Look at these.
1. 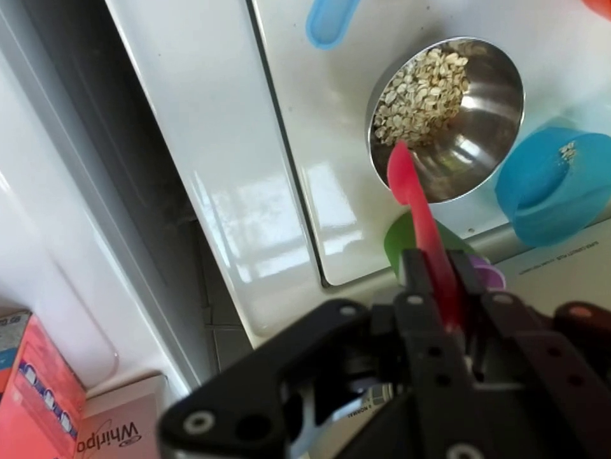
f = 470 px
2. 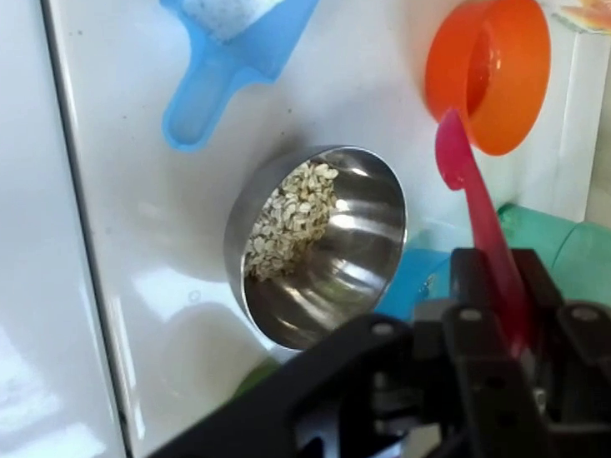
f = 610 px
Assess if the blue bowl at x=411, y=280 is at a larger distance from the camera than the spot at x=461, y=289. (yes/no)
yes

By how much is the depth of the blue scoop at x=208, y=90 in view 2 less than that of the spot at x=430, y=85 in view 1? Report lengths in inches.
2.0 inches

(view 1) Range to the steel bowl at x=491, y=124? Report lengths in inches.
about 13.9 inches

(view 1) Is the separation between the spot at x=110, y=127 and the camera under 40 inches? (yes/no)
yes

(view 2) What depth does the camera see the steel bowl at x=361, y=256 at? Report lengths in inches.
about 15.6 inches

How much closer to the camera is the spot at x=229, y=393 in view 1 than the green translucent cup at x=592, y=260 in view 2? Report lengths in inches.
15.8 inches

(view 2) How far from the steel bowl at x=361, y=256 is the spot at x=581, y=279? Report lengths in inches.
about 8.8 inches

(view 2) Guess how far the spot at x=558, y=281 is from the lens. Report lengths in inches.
about 20.3 inches

